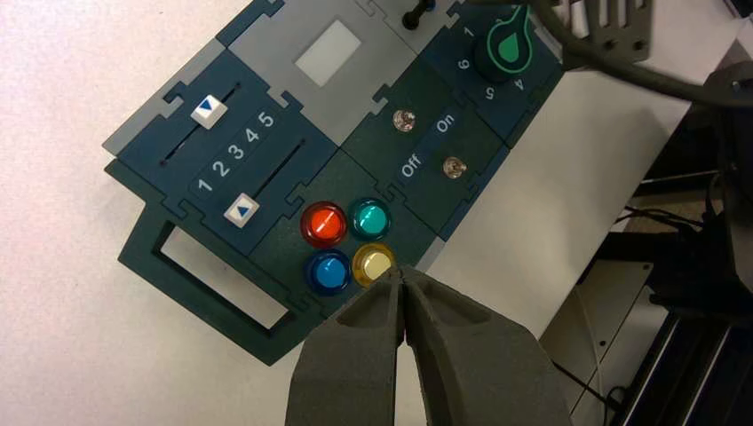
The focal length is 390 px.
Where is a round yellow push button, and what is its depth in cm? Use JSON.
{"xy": [372, 264], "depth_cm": 27.2}
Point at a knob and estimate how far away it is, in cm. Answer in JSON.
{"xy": [506, 49], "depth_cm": 30.1}
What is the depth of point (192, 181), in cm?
24.5
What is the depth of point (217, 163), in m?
0.251
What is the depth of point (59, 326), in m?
0.288
